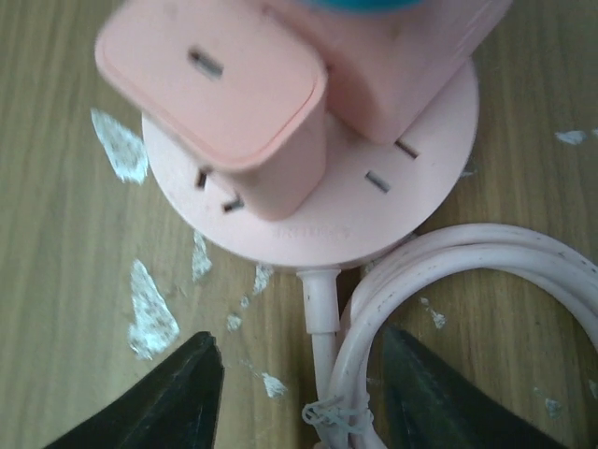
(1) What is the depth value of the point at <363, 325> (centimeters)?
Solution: 10.5 centimeters
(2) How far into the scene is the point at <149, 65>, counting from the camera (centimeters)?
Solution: 6.6 centimeters
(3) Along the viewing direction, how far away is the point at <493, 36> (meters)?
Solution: 0.139 meters
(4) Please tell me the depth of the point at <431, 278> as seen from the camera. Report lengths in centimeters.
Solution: 10.9 centimeters
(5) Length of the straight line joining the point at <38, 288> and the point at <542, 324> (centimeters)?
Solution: 17.8 centimeters
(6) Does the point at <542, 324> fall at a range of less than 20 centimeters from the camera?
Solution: yes
